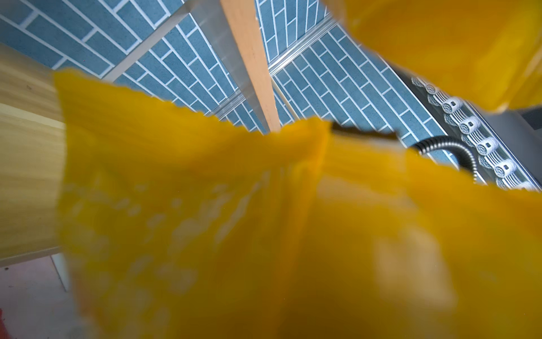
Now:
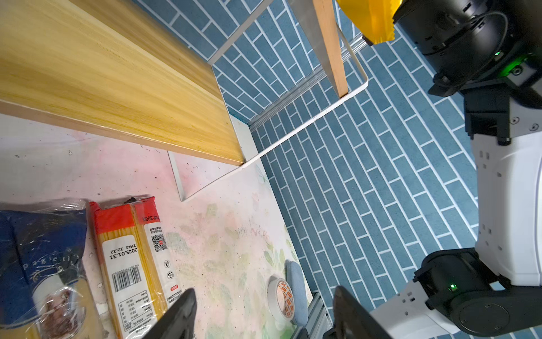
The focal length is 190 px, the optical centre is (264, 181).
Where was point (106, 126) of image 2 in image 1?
out of view
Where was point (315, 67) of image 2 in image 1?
[237, 87]
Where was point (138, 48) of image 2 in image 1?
out of view
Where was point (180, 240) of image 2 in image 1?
out of view
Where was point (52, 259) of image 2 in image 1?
out of view
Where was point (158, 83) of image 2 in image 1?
out of view
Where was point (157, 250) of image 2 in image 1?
out of view
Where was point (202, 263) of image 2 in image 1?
out of view
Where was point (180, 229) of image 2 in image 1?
out of view
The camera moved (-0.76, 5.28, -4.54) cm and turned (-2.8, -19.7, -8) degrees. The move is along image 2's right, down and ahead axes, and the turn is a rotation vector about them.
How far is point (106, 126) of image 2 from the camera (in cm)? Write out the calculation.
Same point in image 1: out of view, so can't triangulate
Estimated depth: about 14.8 cm
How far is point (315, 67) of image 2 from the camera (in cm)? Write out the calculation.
Same point in image 1: (237, 87)
Lens distortion: small, but non-square pixels can throw off triangulation
Estimated depth: about 74.6 cm
